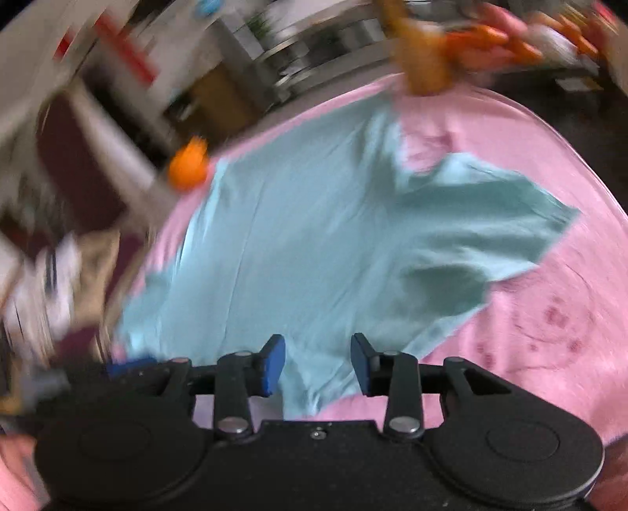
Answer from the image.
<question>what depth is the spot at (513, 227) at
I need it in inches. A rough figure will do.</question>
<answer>About 7 in</answer>
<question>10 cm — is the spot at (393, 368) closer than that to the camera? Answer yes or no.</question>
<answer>Yes</answer>
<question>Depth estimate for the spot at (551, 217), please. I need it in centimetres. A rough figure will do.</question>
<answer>About 17 cm</answer>
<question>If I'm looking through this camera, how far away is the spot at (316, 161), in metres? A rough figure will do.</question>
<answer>About 0.40 m</answer>
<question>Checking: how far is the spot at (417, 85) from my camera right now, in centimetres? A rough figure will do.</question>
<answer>About 38 cm</answer>
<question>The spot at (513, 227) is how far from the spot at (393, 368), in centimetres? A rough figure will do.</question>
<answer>About 18 cm</answer>
